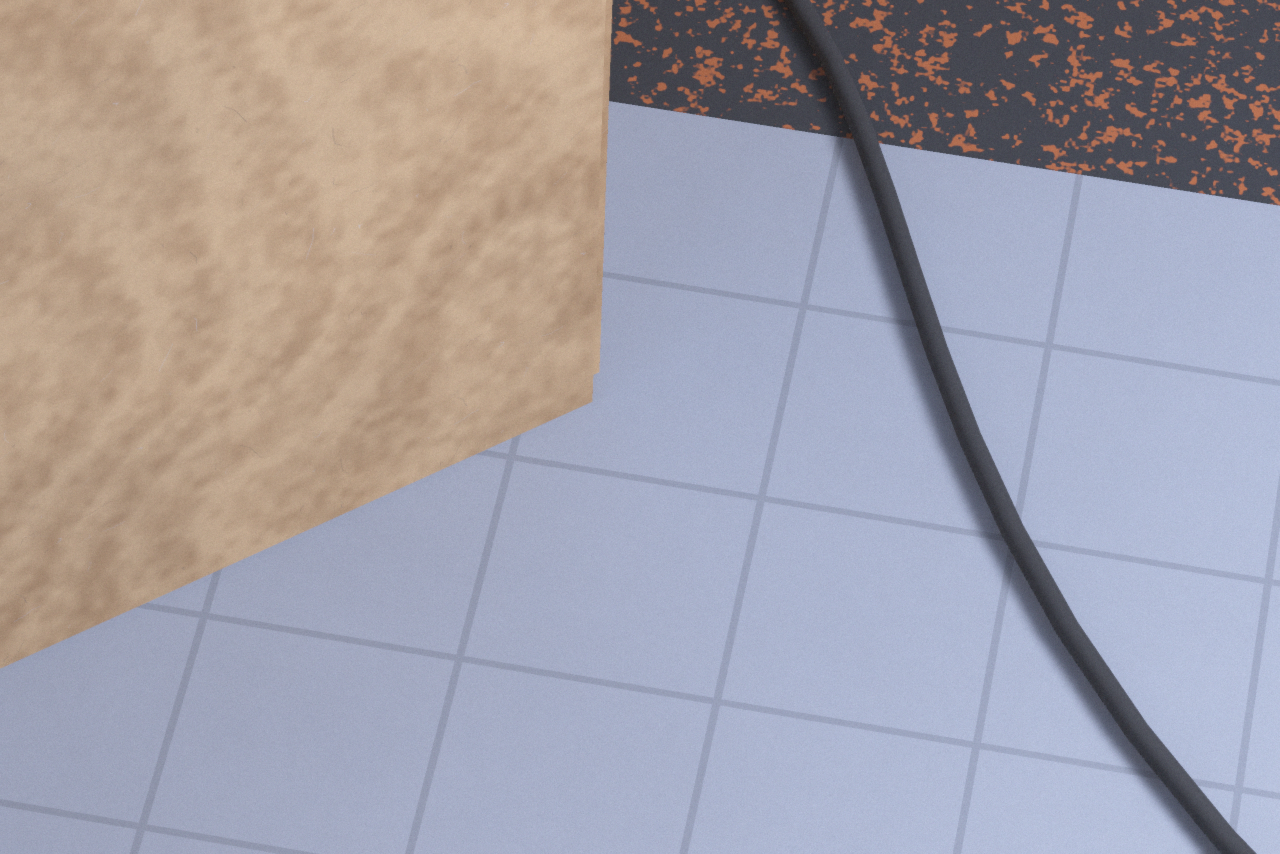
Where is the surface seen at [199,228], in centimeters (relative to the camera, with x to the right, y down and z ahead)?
(-5.4, -2.4, 66.5)

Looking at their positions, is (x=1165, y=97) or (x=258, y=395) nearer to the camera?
(x=258, y=395)

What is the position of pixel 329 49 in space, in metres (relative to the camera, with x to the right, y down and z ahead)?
(-0.038, -0.046, 0.654)

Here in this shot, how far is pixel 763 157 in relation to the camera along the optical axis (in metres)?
0.77

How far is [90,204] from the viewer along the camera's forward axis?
651 mm

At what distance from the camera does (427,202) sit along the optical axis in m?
0.69

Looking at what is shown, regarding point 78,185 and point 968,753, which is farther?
point 968,753

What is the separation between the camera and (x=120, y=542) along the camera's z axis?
27.70 inches

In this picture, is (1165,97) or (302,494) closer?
(302,494)

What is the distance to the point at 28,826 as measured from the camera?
2.277 ft

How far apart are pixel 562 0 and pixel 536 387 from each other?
0.07 metres

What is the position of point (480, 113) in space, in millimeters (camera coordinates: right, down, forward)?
(-20, -39, 680)

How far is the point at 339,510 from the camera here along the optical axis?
726 millimetres

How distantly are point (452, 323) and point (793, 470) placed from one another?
55 millimetres

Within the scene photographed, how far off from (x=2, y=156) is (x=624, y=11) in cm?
16.9

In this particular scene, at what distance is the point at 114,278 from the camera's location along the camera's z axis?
663 millimetres

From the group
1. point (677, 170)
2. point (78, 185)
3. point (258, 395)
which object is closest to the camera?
point (78, 185)

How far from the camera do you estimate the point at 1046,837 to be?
0.70 meters

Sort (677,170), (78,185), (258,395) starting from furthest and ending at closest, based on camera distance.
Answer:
(677,170), (258,395), (78,185)

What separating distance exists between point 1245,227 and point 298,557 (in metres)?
0.14

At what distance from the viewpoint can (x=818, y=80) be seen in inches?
30.63

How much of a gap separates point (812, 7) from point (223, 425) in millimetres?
131

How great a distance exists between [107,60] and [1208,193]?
196 millimetres
